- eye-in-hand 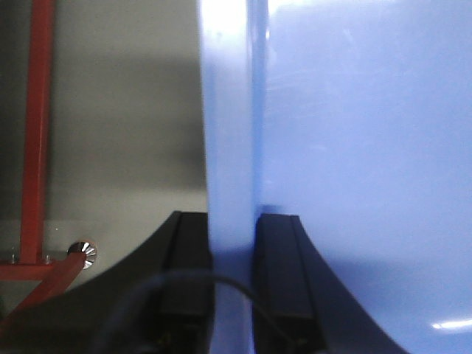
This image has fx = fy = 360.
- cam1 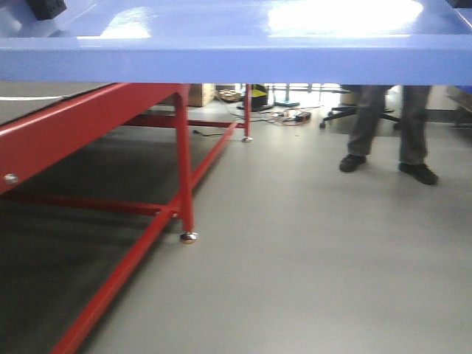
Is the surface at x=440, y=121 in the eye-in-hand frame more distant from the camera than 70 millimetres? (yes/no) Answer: yes
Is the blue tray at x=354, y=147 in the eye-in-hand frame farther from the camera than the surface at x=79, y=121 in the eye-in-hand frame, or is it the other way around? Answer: the surface at x=79, y=121 in the eye-in-hand frame
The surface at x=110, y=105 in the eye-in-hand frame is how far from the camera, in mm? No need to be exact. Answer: ~915 millimetres
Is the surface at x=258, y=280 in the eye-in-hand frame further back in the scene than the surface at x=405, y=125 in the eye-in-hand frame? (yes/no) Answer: no
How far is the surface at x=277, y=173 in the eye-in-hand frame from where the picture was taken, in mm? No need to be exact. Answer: ~160 millimetres
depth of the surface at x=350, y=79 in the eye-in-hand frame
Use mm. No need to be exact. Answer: ~150 millimetres
